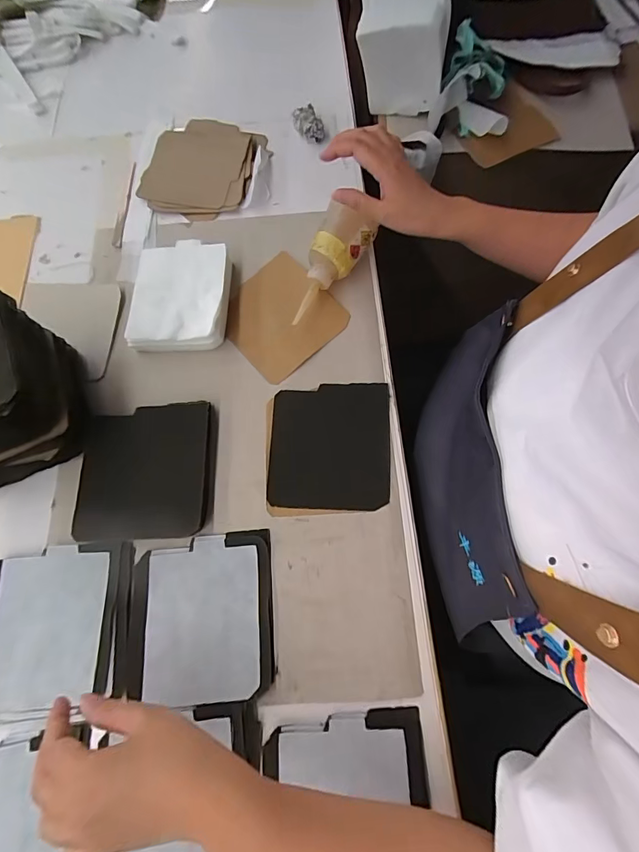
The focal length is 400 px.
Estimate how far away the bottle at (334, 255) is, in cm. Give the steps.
Endpoints: (350, 207), (296, 325)
Physical size ≈ 15.4 cm
Apparent size = √((350 - 296)² + (325 - 207)²) = 130 px
Distance = focal length · physical size / apparent size = 400 · 15.4 / 130 = 47.4 cm
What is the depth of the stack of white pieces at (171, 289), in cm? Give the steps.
Endpoints: (179, 241), (179, 351)
Physical size ≈ 13.4 cm
Apparent size = 351 - 241 = 110 px
Distance = focal length · physical size / apparent size = 400 · 13.4 / 110 = 48.7 cm
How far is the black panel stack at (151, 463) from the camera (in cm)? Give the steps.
Endpoints: (80, 471), (213, 470)
Physical size ≈ 14.2 cm
Apparent size = √((213 - 80)² + (471 - 470)²) = 133 px
Distance = focal length · physical size / apparent size = 400 · 14.2 / 133 = 42.7 cm
